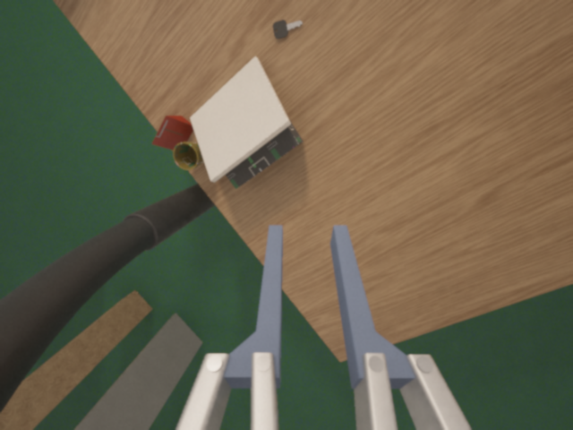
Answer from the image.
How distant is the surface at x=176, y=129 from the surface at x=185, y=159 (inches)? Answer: 2.1 in.
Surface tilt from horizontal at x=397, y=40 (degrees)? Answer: 0°.
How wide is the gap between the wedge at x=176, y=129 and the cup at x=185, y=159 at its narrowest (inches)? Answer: 0.6 in.
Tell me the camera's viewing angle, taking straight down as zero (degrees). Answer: 24°.
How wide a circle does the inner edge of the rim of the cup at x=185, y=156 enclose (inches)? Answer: 1.7 in.
